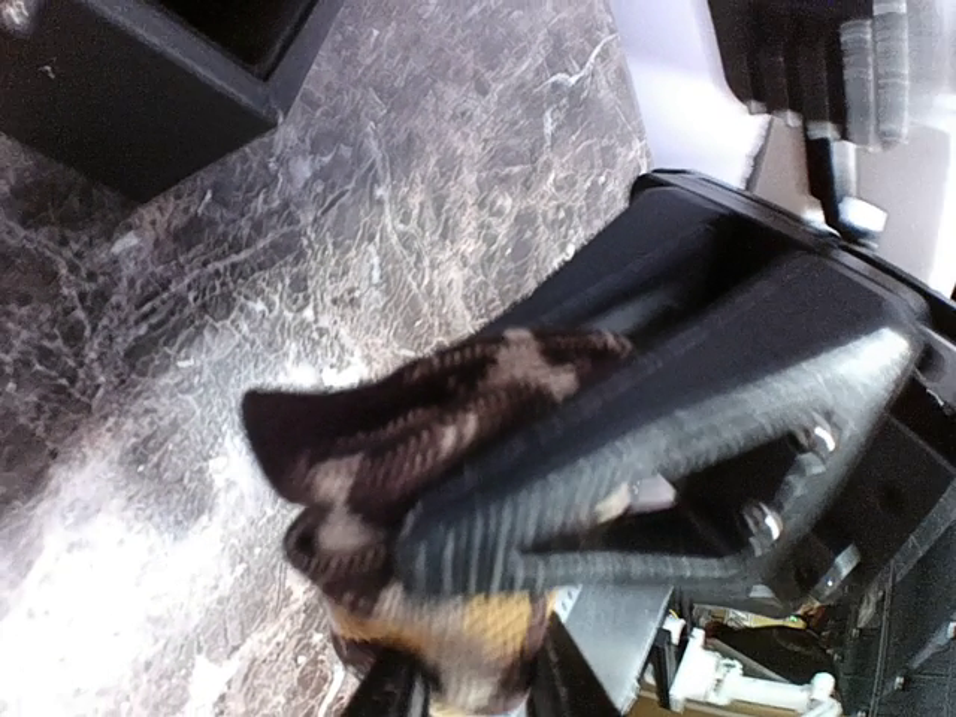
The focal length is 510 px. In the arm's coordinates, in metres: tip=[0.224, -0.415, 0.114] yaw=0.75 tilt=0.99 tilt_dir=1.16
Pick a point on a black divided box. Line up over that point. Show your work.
Black divided box: at (130, 90)
Going straight down, the gripper lands at: (226, 515)
Error right in the picture: about -0.047 m
Error up in the picture: about 0.105 m
Picture right, in the arm's axes = (cos(yaw), sin(yaw)) = (cos(0.75), sin(0.75)) = (0.732, 0.682)
Picture up, in the arm's axes = (-sin(yaw), cos(yaw)) = (-0.682, 0.732)
Move = error right * picture right + error up * picture up = -0.047 * (0.732, 0.682) + 0.105 * (-0.682, 0.732) = (-0.106, 0.045) m
Target = tip + move = (0.224, -0.415) + (-0.106, 0.045) = (0.118, -0.370) m
Length of the move = sqrt((-0.106)^2 + 0.045^2) = 0.115 m
Lined up already (within 0.02 m)? 0.115 >= 0.02, so no
